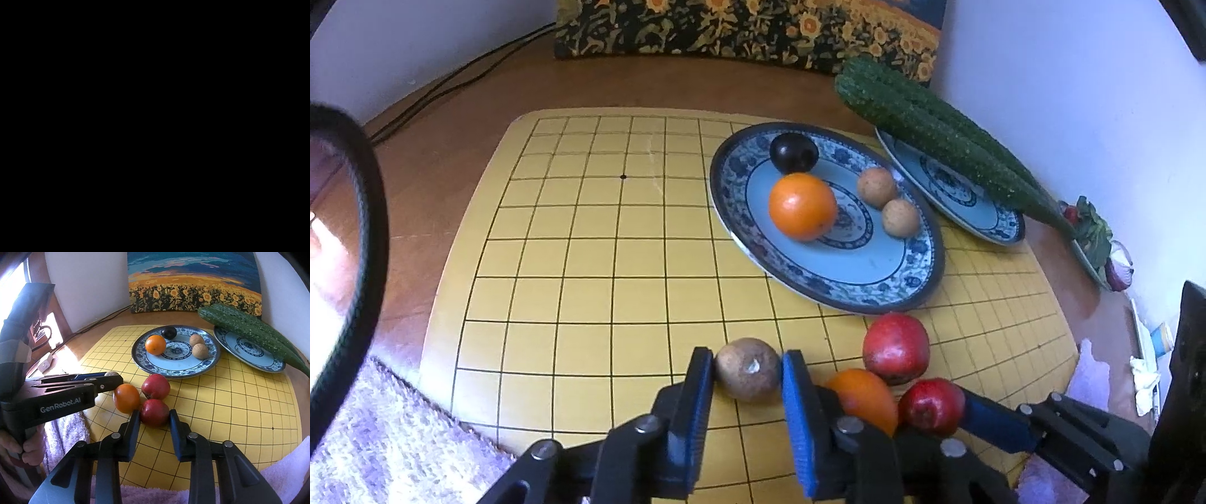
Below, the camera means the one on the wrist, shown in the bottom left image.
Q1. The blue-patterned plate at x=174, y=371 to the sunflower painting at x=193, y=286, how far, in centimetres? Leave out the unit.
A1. 33.3

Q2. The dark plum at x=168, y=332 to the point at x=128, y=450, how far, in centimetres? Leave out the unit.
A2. 19.7

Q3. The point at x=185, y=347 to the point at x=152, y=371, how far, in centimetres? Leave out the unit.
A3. 8.0

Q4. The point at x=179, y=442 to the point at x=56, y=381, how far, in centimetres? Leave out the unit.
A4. 15.6

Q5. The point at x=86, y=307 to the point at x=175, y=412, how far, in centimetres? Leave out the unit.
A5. 54.8

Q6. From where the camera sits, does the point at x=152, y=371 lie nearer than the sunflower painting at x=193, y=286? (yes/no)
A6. Yes.

